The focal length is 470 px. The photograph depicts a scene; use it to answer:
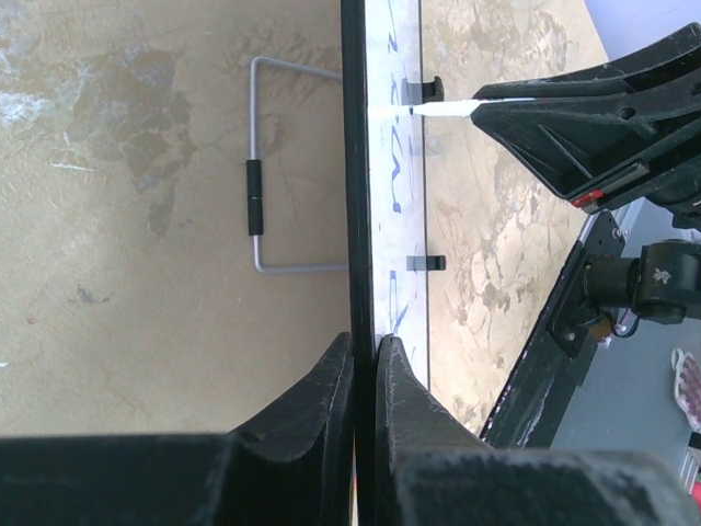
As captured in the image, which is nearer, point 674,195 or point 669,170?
point 669,170

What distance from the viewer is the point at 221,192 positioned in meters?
0.329

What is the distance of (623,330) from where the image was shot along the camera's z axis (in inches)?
22.68

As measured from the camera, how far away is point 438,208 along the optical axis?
0.442m

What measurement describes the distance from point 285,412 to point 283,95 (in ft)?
1.009

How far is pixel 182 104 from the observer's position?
0.314m

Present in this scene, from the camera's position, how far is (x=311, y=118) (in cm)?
36.5

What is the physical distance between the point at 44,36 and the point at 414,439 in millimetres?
309

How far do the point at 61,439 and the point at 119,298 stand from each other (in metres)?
0.284

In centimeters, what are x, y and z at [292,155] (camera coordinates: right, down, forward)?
(-4.2, -8.0, 35.7)

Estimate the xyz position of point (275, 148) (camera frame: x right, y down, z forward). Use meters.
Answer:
(-0.054, -0.083, 0.350)

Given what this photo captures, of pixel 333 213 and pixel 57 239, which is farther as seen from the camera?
pixel 333 213

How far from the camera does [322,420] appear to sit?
81 mm

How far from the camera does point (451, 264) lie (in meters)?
0.453

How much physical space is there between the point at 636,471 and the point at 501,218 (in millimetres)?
488

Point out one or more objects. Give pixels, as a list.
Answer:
- grey wire stand (256,197)

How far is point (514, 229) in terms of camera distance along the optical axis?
1.657 feet
